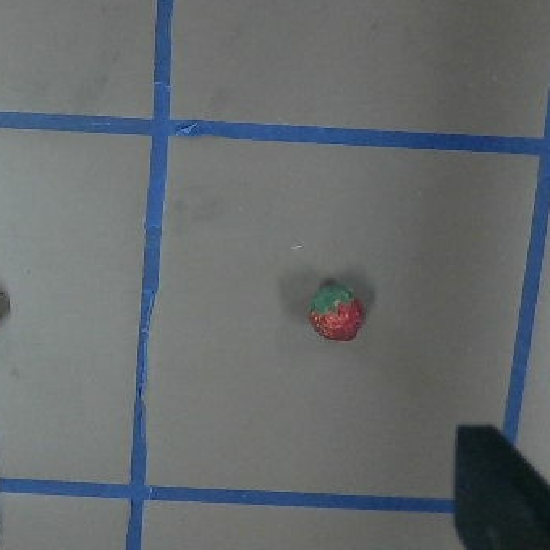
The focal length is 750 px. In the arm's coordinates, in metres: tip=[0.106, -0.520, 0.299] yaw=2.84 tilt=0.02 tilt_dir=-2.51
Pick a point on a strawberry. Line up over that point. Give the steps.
Strawberry: at (335, 311)
Spot straight below the gripper: (184, 225)
Gap right in the picture: about 0.088 m
Gap up in the picture: about -0.049 m
Picture right, in the arm's axes = (cos(yaw), sin(yaw)) = (cos(2.84), sin(2.84)) = (-0.955, 0.297)
Picture up, in the arm's axes = (-sin(yaw), cos(yaw)) = (-0.297, -0.955)
Move = gap right * picture right + gap up * picture up = 0.088 * (-0.955, 0.297) + (-0.049) * (-0.297, -0.955) = (-0.069, 0.073) m
Goal = tip + move = (0.106, -0.520) + (-0.069, 0.073) = (0.037, -0.447) m
Length of the move = sqrt((-0.069)^2 + 0.073^2) = 0.100 m
Already lined up (within 0.02 m)? 0.100 >= 0.02, so no
